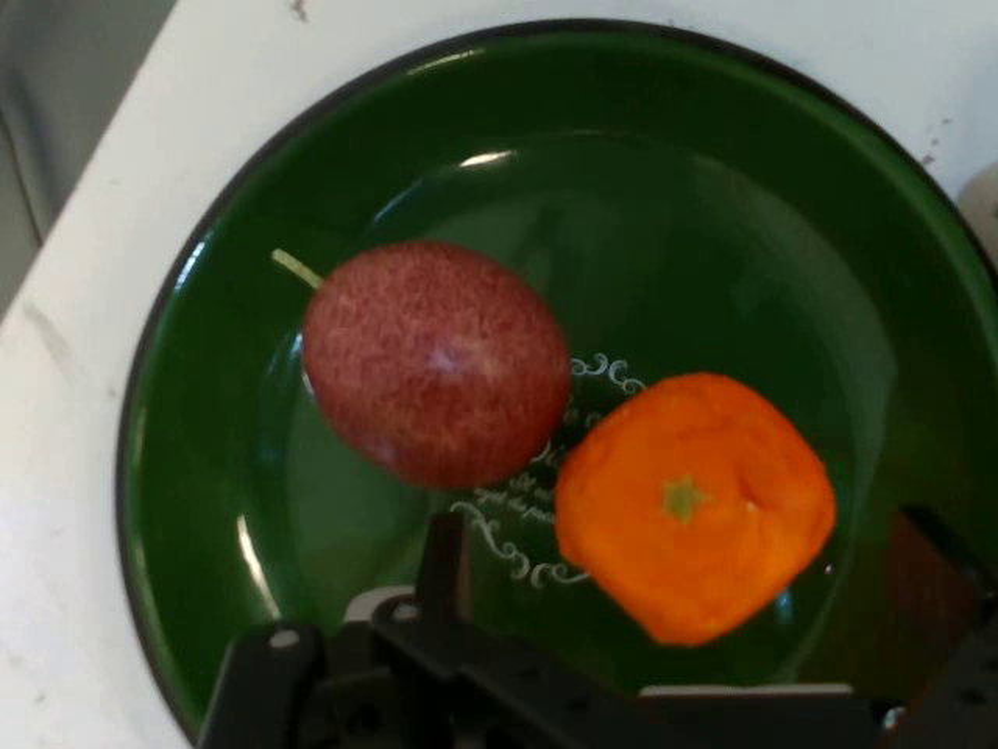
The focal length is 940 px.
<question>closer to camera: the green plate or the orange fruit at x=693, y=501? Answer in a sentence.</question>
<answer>Of the green plate and the orange fruit at x=693, y=501, the camera is closer to the orange fruit.</answer>
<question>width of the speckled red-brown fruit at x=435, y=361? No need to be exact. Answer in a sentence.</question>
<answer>The speckled red-brown fruit at x=435, y=361 measures 6 centimetres across.</answer>
